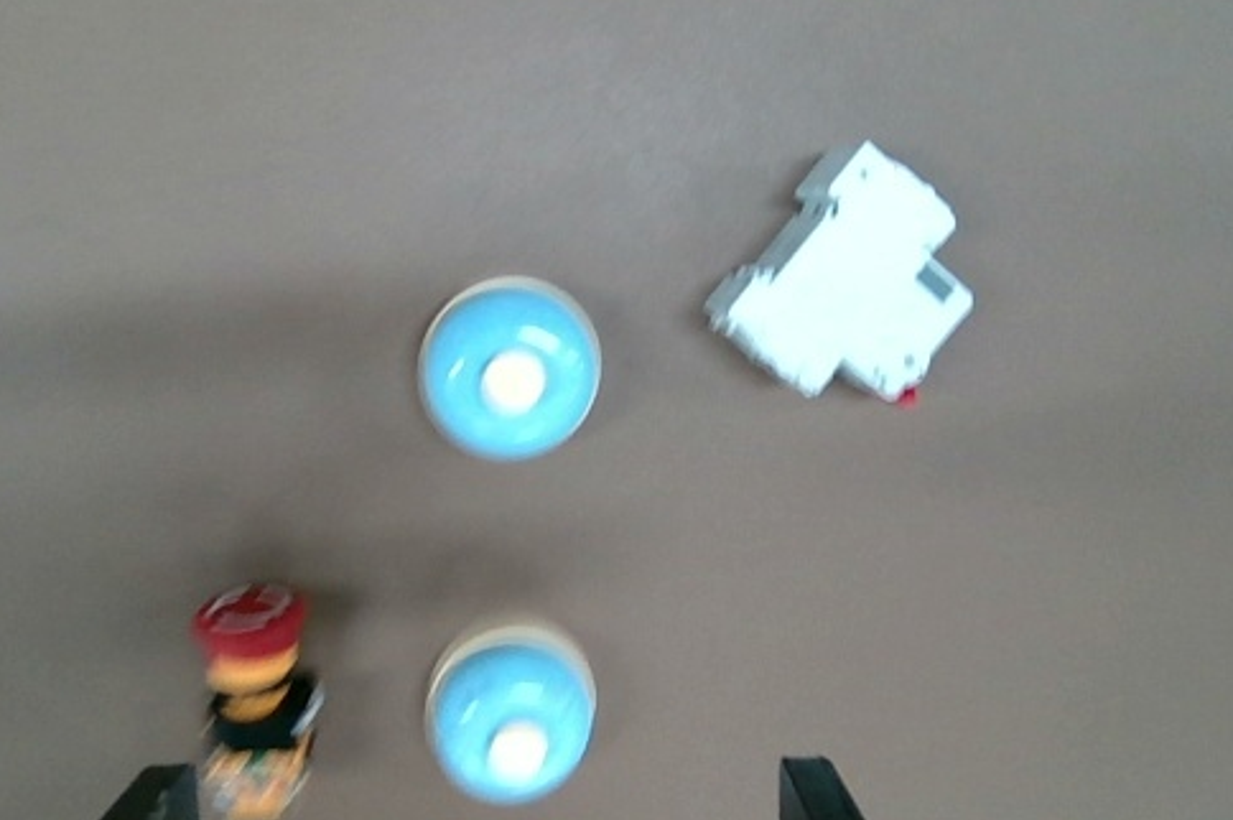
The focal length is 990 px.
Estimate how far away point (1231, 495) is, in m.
0.395
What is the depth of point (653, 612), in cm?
38.4
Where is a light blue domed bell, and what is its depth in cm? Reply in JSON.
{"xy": [510, 350], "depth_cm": 32.4}
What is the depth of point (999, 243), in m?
0.366
